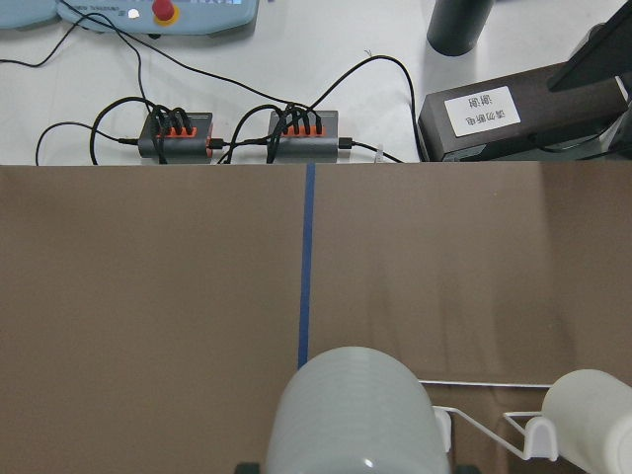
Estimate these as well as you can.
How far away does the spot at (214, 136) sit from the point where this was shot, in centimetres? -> approximately 63.7cm
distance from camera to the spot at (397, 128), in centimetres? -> approximately 62.7cm
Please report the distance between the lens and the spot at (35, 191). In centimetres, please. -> approximately 52.6cm
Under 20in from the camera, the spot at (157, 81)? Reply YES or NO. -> NO
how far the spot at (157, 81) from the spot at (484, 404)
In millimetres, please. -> approximately 599mm
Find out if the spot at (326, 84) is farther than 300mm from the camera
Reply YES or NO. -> YES
